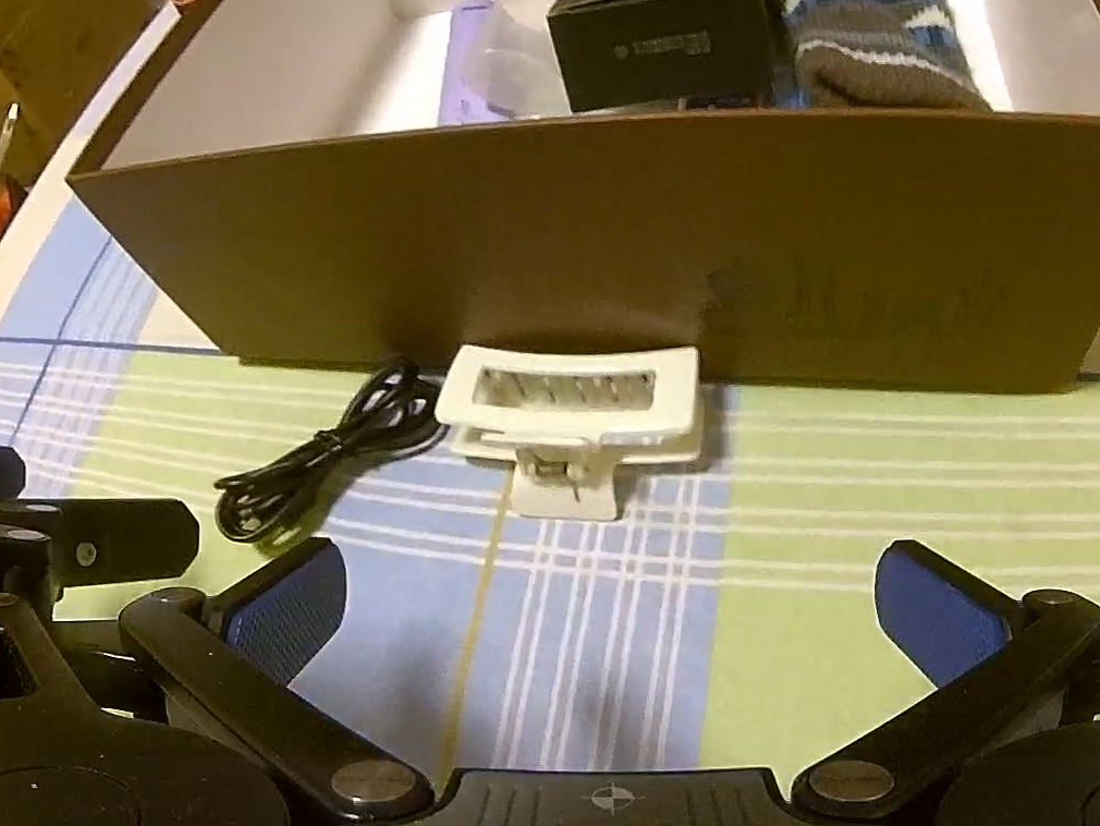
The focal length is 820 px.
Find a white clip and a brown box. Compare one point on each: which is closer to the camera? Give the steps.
White clip: at (555, 415), depth: about 25.8 cm
Brown box: at (271, 169), depth: about 21.6 cm
Comparison: 21.6 < 25.8
Answer: brown box
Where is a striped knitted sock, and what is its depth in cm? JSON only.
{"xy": [870, 16], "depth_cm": 30.1}
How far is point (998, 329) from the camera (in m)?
0.224
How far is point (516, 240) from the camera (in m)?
0.228
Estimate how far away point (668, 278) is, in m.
0.232
